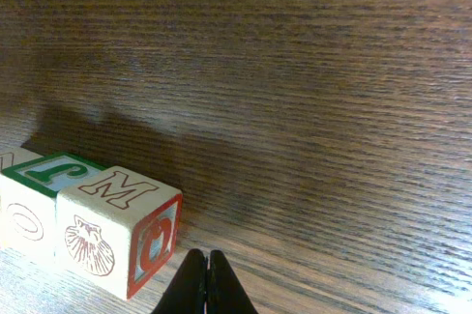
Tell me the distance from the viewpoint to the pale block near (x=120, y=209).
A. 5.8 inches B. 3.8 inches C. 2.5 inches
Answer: B
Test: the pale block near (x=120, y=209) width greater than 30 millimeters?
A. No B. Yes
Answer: B
